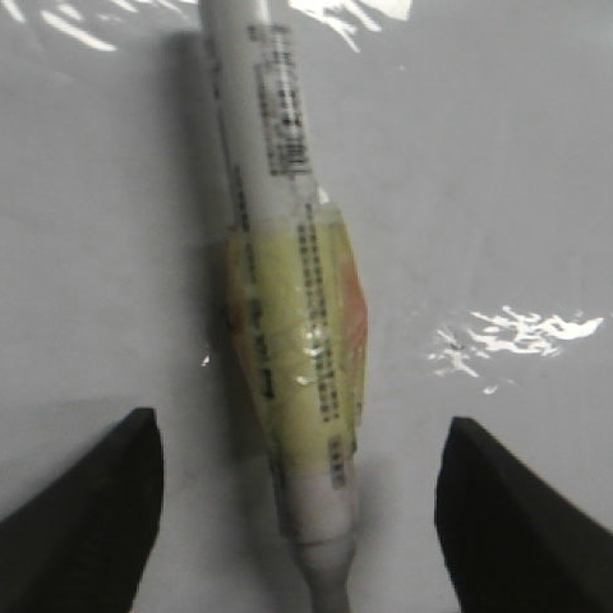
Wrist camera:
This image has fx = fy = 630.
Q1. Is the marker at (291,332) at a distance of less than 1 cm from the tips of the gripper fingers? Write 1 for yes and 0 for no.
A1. 0

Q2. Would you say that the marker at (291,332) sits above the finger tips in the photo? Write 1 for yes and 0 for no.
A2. 1

